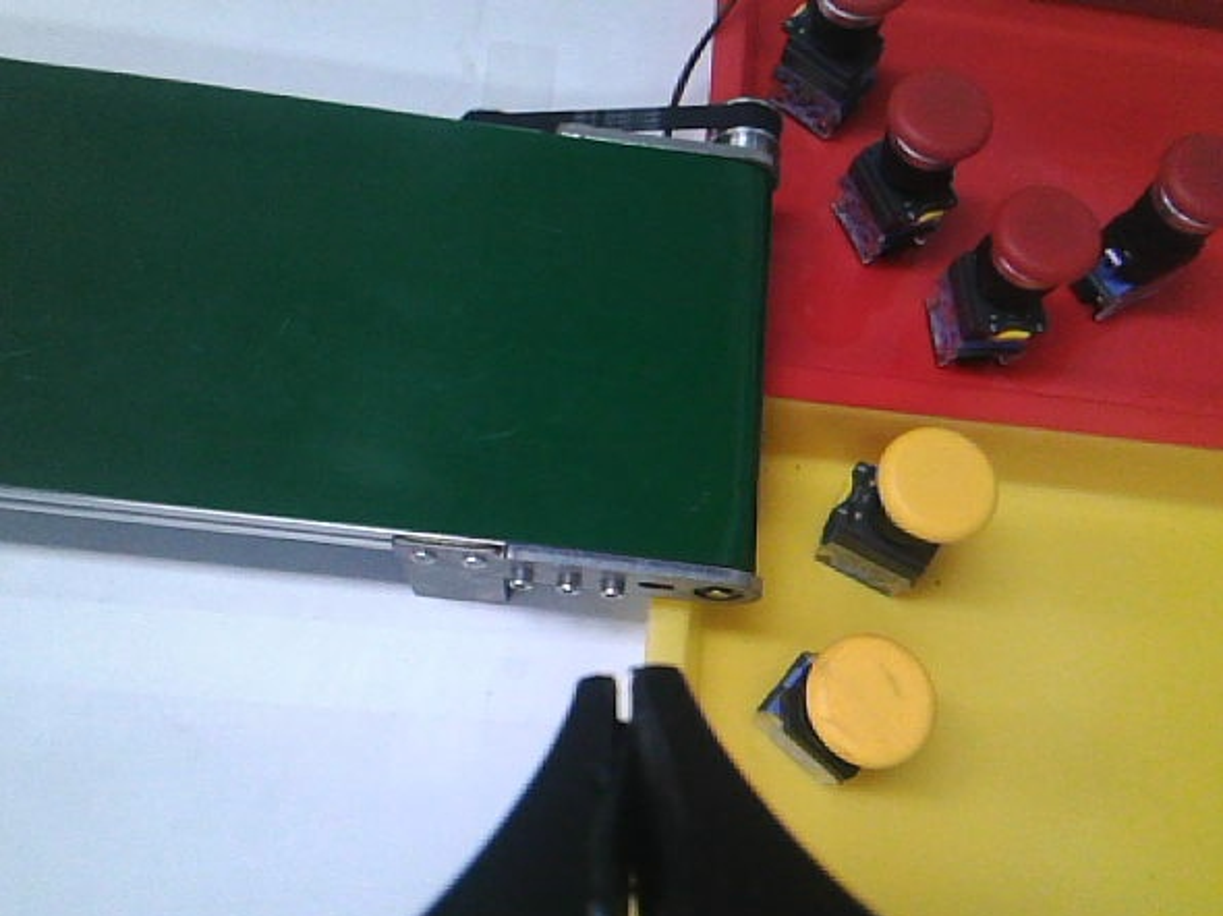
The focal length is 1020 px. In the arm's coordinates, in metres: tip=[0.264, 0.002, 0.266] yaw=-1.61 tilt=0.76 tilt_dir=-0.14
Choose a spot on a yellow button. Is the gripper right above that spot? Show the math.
Yellow button: at (869, 693)
Where the gripper would land: (577, 853)
Gap right in the image: about 0.083 m
Gap up in the image: about 0.039 m
Image right, in the arm's axes = (cos(yaw), sin(yaw)) = (cos(-1.61), sin(-1.61)) = (-0.039, -0.999)
Image up, in the arm's axes = (-sin(yaw), cos(yaw)) = (0.999, -0.039)
Move = gap right * image right + gap up * image up = 0.083 * (-0.039, -0.999) + 0.039 * (0.999, -0.039) = (0.036, -0.084) m
Target = tip + move = (0.264, 0.002) + (0.036, -0.084) = (0.300, -0.082) m
Length of the move = sqrt(0.036^2 + (-0.084)^2) = 0.091 m
Lined up (within 0.02 m)? 0.091 >= 0.02, so no
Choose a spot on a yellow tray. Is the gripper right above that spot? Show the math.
Yellow tray: at (1081, 838)
Where the gripper would land: (577, 853)
Gap right in the image: about 0.176 m
Gap up in the image: about 0.003 m
Image right, in the arm's axes = (cos(yaw), sin(yaw)) = (cos(-1.61), sin(-1.61)) = (-0.039, -0.999)
Image up, in the arm's axes = (-sin(yaw), cos(yaw)) = (0.999, -0.039)
Move = gap right * image right + gap up * image up = 0.176 * (-0.039, -0.999) + 0.003 * (0.999, -0.039) = (-0.004, -0.176) m
Target = tip + move = (0.264, 0.002) + (-0.004, -0.176) = (0.260, -0.174) m
Length of the move = sqrt((-0.004)^2 + (-0.176)^2) = 0.176 m
Lined up (within 0.02 m)? 0.176 >= 0.02, so no
